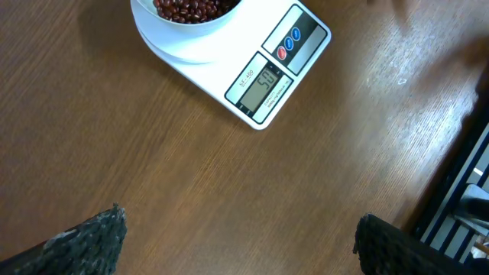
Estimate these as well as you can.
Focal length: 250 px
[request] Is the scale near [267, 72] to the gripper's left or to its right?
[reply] right
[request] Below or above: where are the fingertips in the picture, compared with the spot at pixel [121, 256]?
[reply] above
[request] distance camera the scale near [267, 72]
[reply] about 0.291 meters
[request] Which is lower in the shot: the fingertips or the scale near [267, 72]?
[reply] the fingertips
